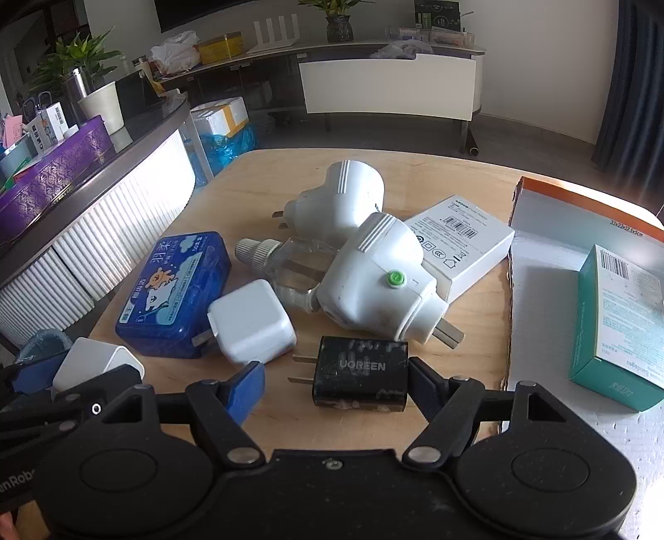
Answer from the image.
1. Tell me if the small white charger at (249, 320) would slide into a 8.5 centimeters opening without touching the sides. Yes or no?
yes
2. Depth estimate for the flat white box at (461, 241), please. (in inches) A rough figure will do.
~7 inches
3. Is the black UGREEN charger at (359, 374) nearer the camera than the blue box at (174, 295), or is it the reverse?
the black UGREEN charger
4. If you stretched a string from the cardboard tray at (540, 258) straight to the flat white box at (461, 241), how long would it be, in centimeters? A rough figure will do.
~8 centimeters
